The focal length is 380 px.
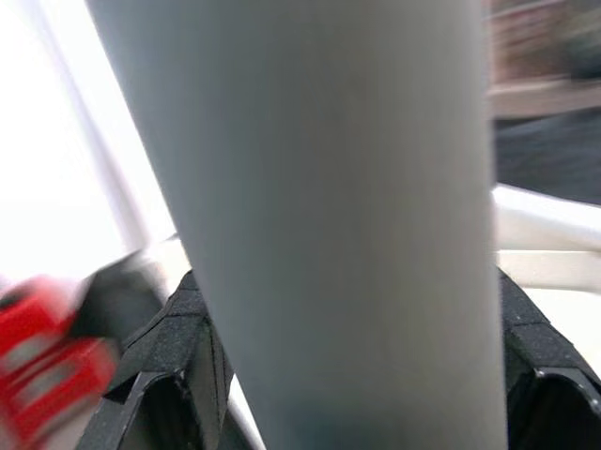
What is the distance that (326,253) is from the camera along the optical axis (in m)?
0.045

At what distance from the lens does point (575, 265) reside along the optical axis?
0.276 m

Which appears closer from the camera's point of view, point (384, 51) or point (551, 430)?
point (384, 51)

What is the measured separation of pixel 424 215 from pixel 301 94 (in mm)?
20

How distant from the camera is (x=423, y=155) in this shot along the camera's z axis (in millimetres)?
42

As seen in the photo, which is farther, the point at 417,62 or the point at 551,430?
the point at 551,430

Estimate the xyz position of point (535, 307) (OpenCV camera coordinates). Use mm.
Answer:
(43, 16, 70)

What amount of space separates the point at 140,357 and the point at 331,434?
0.033m

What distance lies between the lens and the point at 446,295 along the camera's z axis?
49 millimetres

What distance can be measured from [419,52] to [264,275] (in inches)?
1.23

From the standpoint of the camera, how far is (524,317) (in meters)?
0.068

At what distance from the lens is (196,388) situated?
6.2cm

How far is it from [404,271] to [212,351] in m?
0.041

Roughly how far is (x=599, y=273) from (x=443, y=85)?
301 millimetres

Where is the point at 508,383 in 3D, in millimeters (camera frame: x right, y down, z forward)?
(34, 27, 62)

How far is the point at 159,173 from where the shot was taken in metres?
0.052

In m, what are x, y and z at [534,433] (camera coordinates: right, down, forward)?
(0.038, 0.035, 0.061)

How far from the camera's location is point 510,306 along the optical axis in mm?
70

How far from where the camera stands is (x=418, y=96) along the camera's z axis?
40 millimetres
